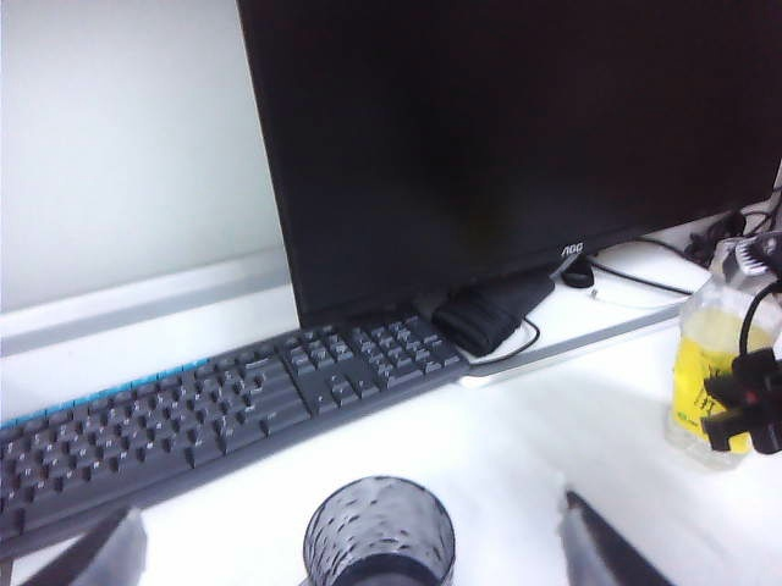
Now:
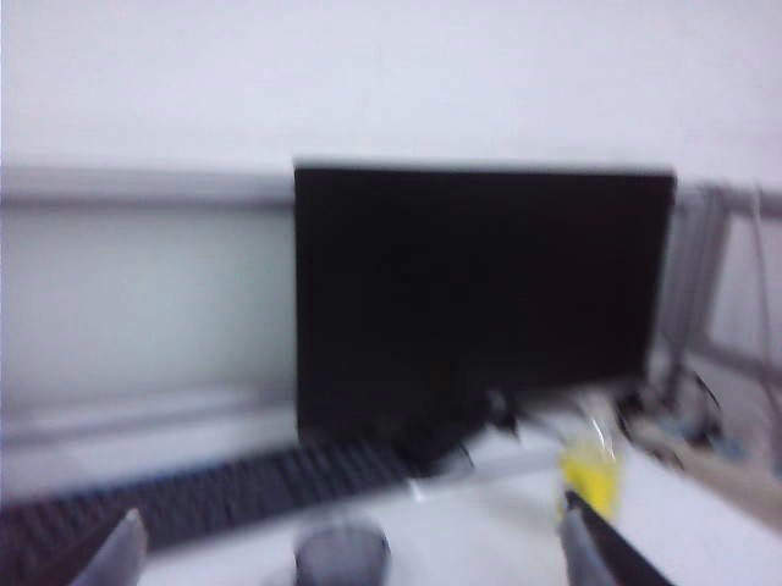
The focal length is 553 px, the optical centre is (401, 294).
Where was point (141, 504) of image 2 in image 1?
[103, 437]
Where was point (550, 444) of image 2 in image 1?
[644, 302]
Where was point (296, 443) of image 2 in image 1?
[301, 330]
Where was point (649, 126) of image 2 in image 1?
out of view
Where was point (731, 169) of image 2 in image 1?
out of view
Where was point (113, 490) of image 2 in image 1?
[68, 416]
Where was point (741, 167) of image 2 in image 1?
out of view
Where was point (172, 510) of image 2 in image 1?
[143, 440]
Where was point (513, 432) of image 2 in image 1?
[593, 290]
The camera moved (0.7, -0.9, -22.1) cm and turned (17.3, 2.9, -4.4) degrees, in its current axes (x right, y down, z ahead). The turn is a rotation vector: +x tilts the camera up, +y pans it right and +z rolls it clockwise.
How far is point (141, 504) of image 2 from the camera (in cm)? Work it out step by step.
Match in image 1: (103, 437)
Lens distortion: small
Corrected for the turn = (103, 437) rotated by (-17.3, -2.9, 4.4) degrees = (3, 615)
Parallax in x = 3 - 141 = -138 px
Pixels from centre = 3 - 401 = -398 px
Depth = (focal length * move right - pixels from centre * move ahead) / parallax = (553 * 0.7 - (-398) * (-22.1)) / (-138) = (387.1 - 8795.8) / (-138) = -8408.7 / (-138) = 60.9 cm
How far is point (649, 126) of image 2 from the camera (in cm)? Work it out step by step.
Match in image 1: out of view, so can't triangulate
Depth by eye ~ 89.3 cm
